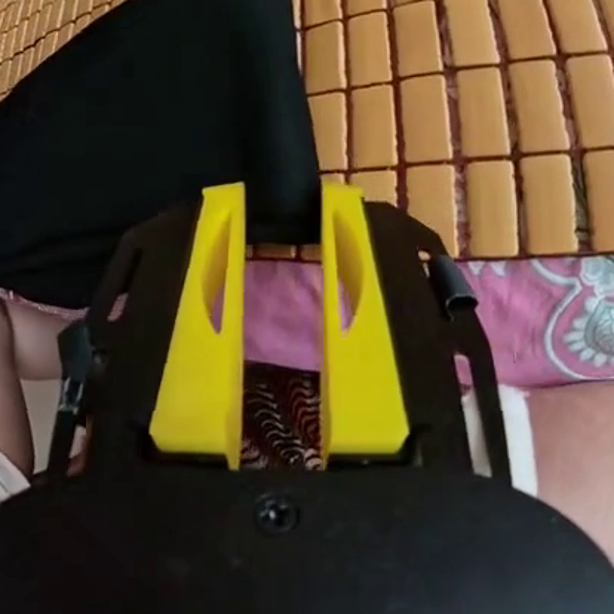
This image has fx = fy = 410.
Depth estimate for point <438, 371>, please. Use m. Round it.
About 0.07 m
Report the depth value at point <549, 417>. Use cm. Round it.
About 17 cm
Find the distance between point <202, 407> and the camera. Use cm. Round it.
About 7 cm
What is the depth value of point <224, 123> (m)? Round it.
About 0.18 m
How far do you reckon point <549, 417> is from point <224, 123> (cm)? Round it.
About 20 cm
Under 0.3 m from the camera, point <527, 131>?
Yes
